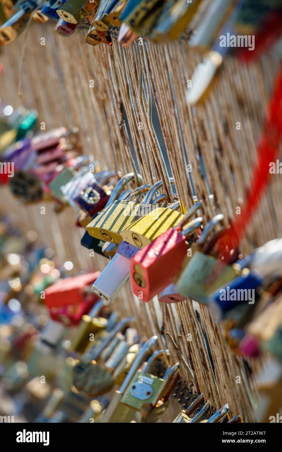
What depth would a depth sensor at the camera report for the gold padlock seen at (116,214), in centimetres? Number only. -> 56.2
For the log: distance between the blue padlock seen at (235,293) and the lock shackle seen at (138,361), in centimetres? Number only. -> 23.8
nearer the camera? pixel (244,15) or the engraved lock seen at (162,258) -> pixel (244,15)
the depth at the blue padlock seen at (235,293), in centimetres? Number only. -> 44.2
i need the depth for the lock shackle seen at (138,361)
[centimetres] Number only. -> 66.2
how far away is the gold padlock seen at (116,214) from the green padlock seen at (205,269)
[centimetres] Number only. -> 11.1
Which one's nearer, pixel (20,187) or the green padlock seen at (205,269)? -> green padlock seen at (205,269)
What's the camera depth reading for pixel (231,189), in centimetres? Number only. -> 49.3
